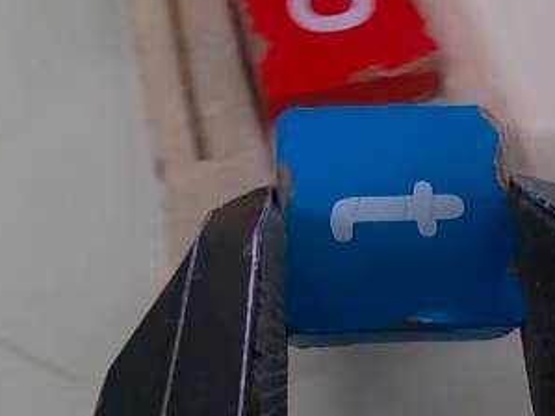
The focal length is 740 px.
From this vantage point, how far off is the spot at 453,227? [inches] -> 3.6 inches from the camera.
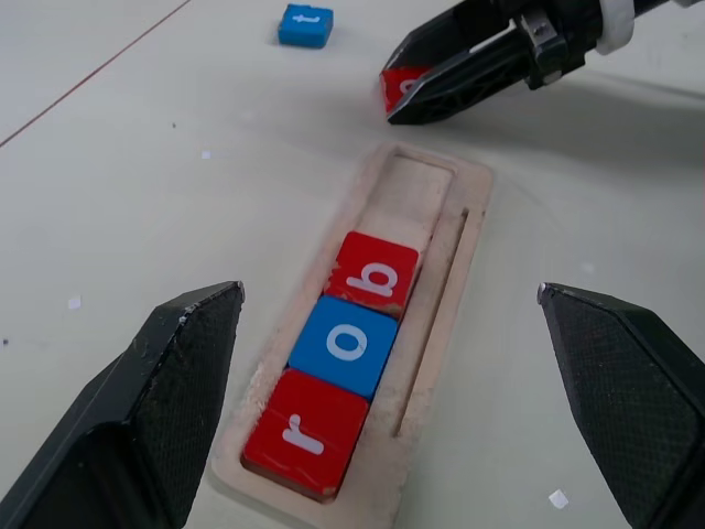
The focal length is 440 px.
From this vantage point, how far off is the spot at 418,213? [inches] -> 7.8 inches from the camera.
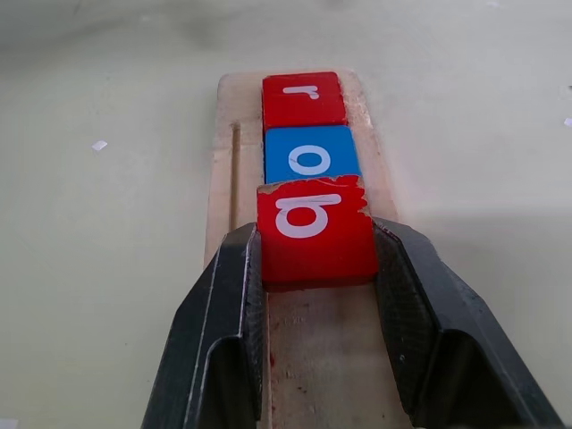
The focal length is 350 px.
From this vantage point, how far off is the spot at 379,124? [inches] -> 5.6 inches from the camera.
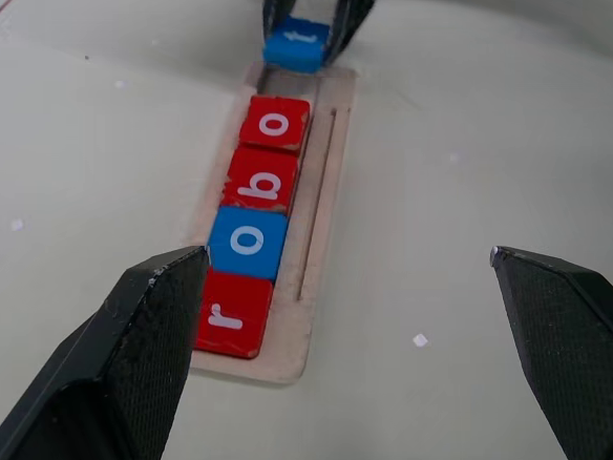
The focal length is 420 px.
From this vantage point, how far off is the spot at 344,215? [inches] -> 7.7 inches from the camera.
